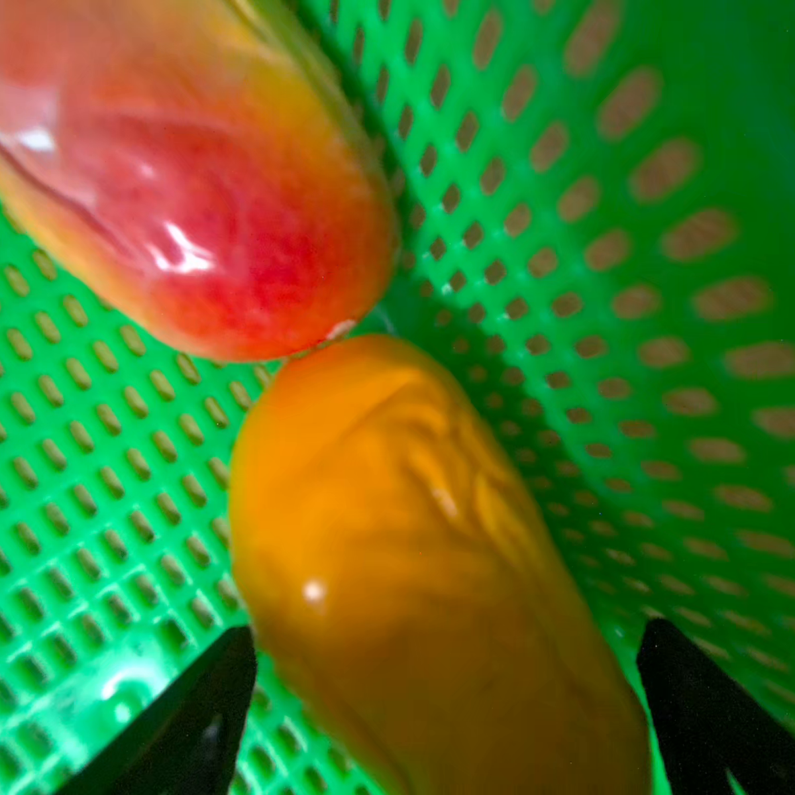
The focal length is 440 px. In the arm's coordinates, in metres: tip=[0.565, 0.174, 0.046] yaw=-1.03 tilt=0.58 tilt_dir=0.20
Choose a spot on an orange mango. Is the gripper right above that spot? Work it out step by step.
Orange mango: pixel (413, 523)
Spot straight below the gripper: (439, 648)
Offset right in the picture: about -0.008 m
Offset up in the picture: about 0.027 m
Picture right, in the arm's axes = (cos(yaw), sin(yaw)) = (cos(-1.03), sin(-1.03)) = (0.515, -0.857)
Picture up, in the arm's axes = (-sin(yaw), cos(yaw)) = (0.857, 0.515)
Move = offset right * picture right + offset up * picture up = -0.008 * (0.515, -0.857) + 0.027 * (0.857, 0.515) = (0.019, 0.021) m
New position = tip + move = (0.565, 0.174) + (0.019, 0.021) = (0.584, 0.195) m
Distance to move = sqrt(0.019^2 + 0.021^2) = 0.028 m
Lined up (within 0.02 m)? 0.028 >= 0.02, so no
